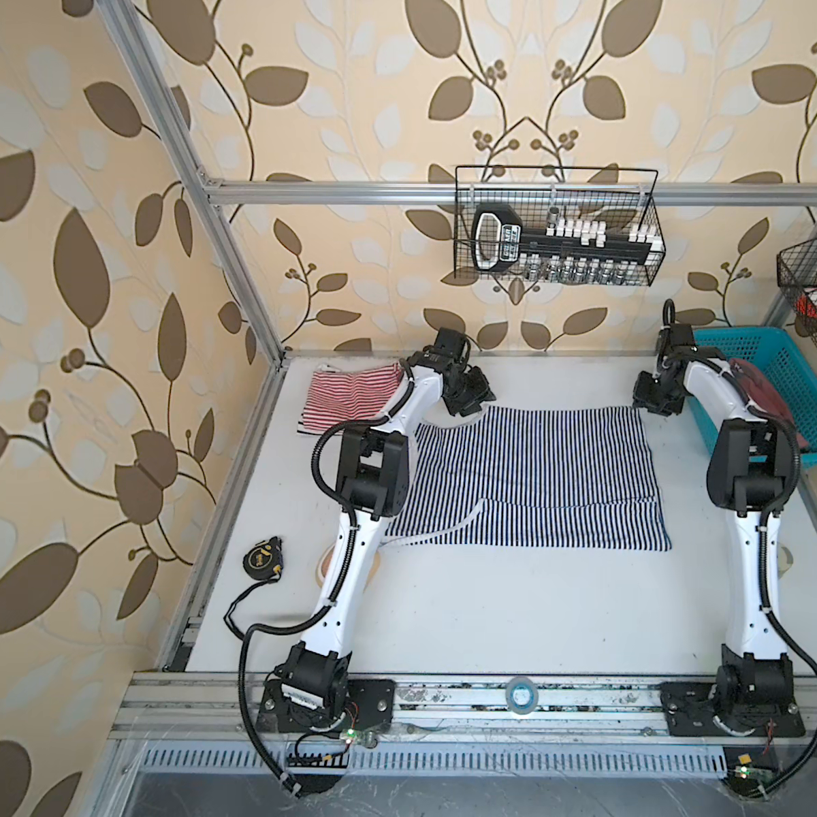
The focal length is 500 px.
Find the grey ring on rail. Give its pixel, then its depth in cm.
(521, 693), 76.7 cm
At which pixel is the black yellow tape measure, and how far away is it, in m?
(264, 562), 0.873 m
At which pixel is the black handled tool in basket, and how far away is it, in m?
(500, 242), 0.857 m
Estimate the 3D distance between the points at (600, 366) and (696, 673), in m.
0.655
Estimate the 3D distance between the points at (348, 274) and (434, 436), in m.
0.402
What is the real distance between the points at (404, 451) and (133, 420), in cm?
44.2
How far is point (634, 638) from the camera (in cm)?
83.1
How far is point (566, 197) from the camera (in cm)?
92.3
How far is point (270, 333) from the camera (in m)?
1.210
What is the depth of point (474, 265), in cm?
89.2
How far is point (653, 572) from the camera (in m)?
0.889
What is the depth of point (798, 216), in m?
0.989
